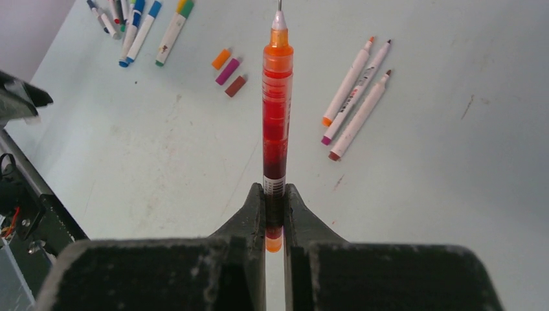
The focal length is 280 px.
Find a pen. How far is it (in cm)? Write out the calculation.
Position in the image: (372, 67)
Edges: (324, 144), (389, 40)
Span in the image = √((389 - 324)² + (144 - 40)²) = 123 px
Actual span ≈ 13.2 cm
Depth = focal length × actual span / span in the image = 280 × 13.2 / 123 = 30.0 cm
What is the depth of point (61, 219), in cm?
48.6
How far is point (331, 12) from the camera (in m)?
0.346
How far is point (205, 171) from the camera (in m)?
0.372
